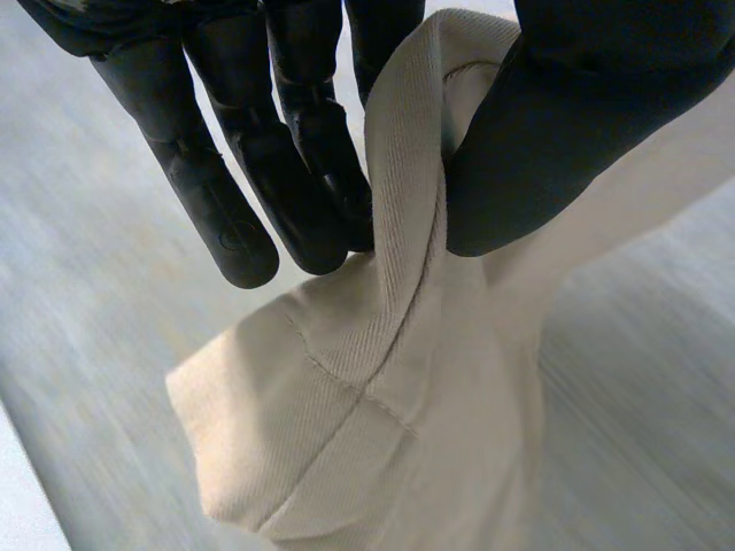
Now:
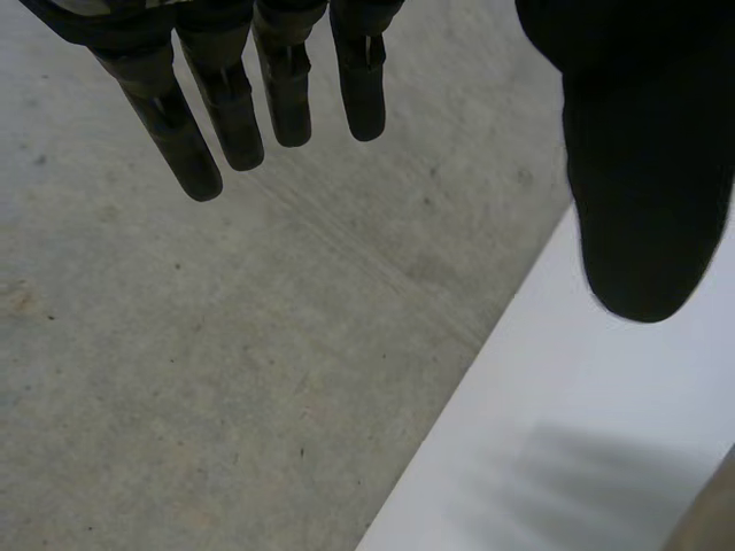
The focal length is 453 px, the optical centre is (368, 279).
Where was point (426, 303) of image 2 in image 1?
[684, 508]
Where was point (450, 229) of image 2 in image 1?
[717, 432]
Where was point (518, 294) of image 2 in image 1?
out of view
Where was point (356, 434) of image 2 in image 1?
out of view
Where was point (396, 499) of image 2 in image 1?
out of view
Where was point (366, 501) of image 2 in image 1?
out of view
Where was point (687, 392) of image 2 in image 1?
out of view
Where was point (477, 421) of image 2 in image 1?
out of view
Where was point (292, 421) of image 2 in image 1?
out of view
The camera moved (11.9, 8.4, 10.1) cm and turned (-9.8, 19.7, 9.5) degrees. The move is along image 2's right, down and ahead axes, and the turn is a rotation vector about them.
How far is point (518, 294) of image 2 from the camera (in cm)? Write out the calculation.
Same point in image 1: out of view, so can't triangulate
Depth by eye: about 52.9 cm
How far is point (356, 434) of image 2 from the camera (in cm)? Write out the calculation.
Same point in image 1: out of view, so can't triangulate
Depth by eye: about 47.1 cm
